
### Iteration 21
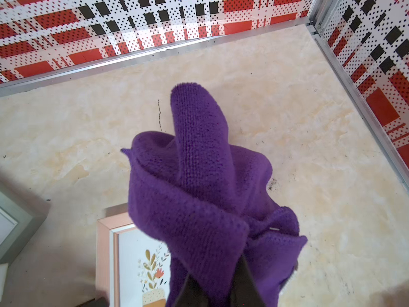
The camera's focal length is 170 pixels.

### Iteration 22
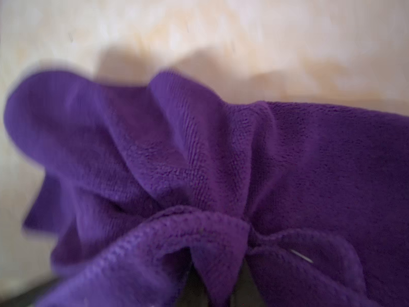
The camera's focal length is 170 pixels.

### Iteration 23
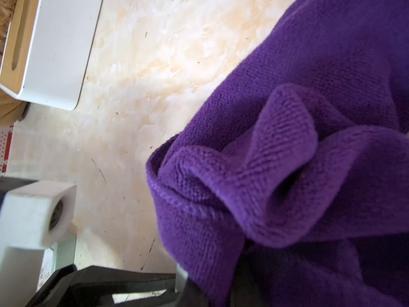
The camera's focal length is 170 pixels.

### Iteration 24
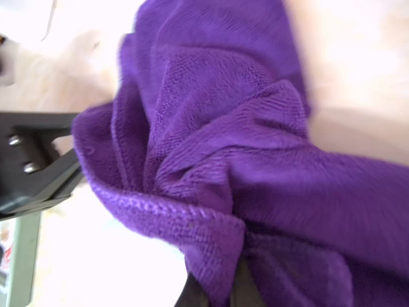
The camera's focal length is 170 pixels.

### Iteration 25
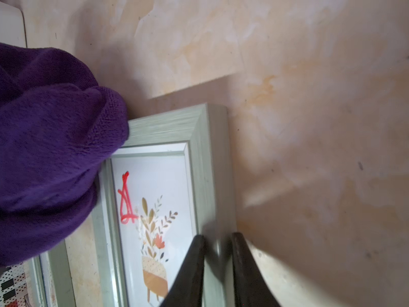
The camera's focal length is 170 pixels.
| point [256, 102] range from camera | 90mm. |
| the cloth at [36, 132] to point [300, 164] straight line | 145mm. |
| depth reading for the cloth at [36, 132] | 104mm. |
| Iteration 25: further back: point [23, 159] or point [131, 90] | Point [131, 90]. |
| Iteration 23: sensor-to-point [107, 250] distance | 213mm. |
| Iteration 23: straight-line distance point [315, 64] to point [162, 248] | 181mm. |
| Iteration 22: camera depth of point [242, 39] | 118mm. |
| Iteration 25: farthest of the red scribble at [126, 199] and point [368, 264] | The red scribble at [126, 199]. |
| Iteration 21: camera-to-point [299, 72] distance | 356mm. |
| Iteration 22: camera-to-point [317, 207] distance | 87mm. |
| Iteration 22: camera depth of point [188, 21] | 134mm. |
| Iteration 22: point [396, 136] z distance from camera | 79mm. |
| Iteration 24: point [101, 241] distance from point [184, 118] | 173mm. |
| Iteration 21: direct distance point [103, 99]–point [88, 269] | 290mm. |
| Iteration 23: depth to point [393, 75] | 85mm. |
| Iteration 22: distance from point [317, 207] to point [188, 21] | 149mm. |
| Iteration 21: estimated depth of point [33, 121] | 366mm. |
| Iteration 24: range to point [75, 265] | 203mm. |
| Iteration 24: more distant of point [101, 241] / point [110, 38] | Point [110, 38]. |
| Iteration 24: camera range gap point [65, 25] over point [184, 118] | 189mm. |
